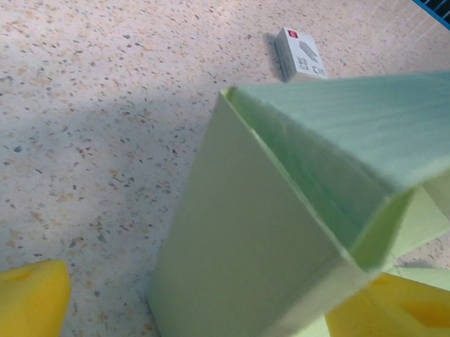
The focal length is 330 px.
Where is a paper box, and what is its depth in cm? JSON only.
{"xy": [311, 175], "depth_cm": 5.2}
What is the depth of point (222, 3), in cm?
29.1
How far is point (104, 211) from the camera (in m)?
0.150
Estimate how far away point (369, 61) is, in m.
0.332
